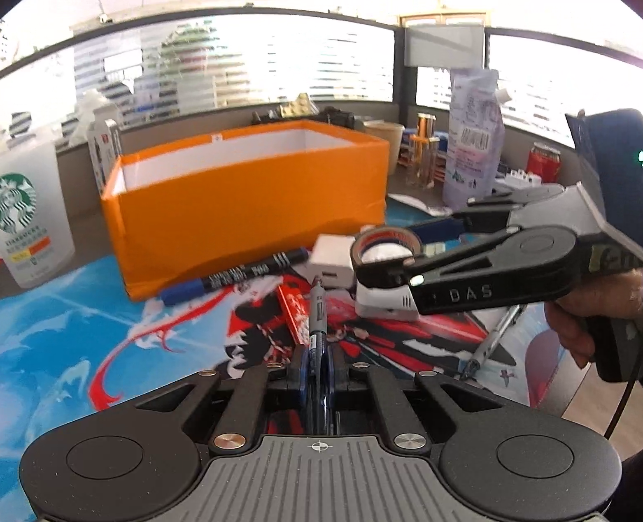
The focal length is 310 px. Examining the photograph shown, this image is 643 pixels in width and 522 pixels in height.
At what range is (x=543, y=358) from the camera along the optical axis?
18.7 cm

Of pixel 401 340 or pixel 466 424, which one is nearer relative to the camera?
pixel 466 424

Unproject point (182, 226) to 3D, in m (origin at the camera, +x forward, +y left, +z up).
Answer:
(0.233, 0.114, 0.029)

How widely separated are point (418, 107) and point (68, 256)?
2.636 ft

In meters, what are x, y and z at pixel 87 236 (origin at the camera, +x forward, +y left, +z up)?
(0.369, 0.357, 0.043)

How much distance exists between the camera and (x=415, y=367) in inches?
7.59

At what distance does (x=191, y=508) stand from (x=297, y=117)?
63.5 cm

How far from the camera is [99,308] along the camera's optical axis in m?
0.236

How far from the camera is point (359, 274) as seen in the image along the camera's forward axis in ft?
0.682

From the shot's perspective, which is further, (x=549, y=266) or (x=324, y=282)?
(x=324, y=282)

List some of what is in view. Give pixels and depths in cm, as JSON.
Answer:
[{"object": "tape roll", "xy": [386, 244], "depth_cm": 24.5}, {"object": "loose pen", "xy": [489, 343], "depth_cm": 19.4}, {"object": "dark pen", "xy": [316, 318], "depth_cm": 14.2}, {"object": "orange box", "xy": [246, 199], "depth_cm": 25.2}, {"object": "red lighter-like stick", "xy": [294, 310], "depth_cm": 22.7}]

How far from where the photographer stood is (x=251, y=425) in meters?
0.063

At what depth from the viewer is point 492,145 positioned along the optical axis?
33.5 centimetres

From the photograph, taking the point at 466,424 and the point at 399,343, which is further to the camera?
the point at 399,343

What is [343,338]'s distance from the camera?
217 mm

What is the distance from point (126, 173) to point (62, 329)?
22.4 centimetres

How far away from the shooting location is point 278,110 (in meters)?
0.572

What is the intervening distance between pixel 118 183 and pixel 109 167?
0.632 feet
